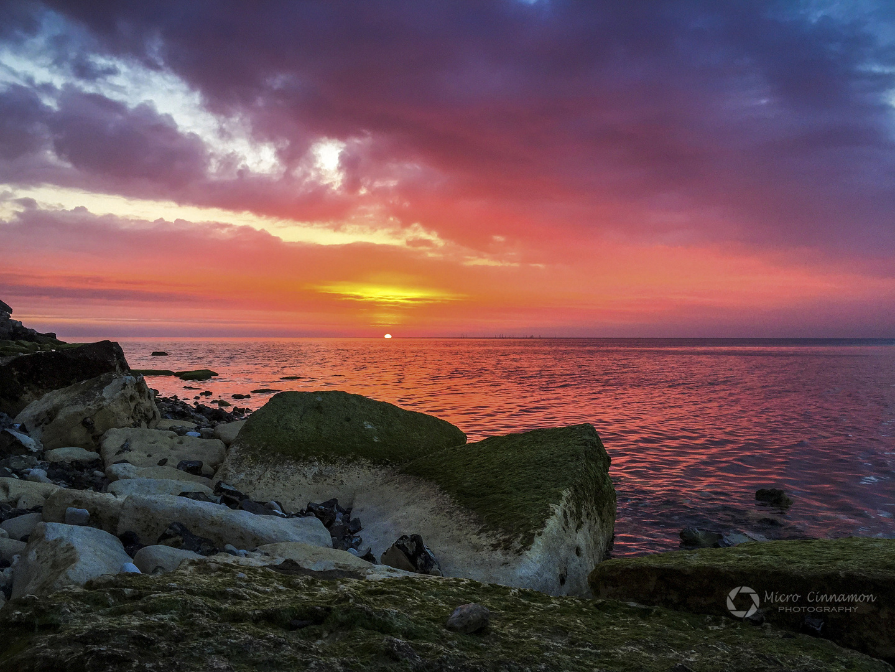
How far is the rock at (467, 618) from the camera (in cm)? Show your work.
Opposite edges: (446, 622), (489, 622)
Physical span ≈ 25.5 cm
Span in the image = 489 - 446 = 43 px
Focal length ≈ 530 px
Distance = focal length × physical span / span in the image = 530 × 25.5 / 43 = 314.3 cm
